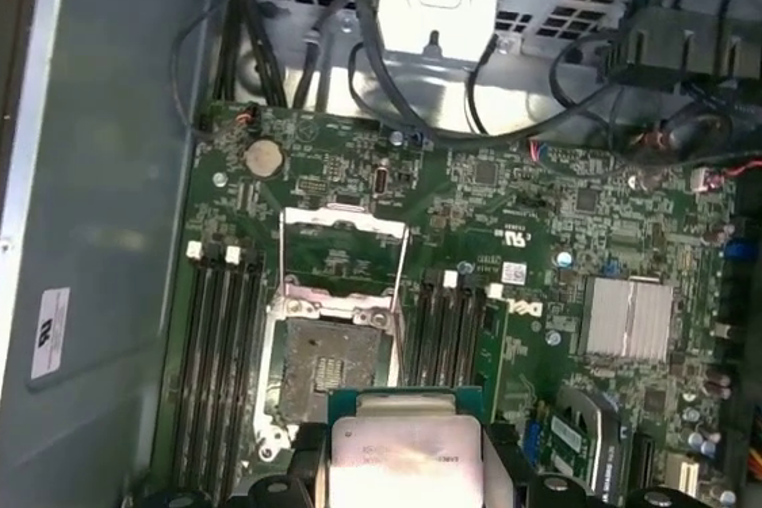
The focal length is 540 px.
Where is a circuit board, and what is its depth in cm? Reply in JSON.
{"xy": [527, 282], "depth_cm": 29.8}
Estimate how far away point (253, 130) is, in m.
0.298
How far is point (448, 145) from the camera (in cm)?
28.6
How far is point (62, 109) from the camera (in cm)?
17.1
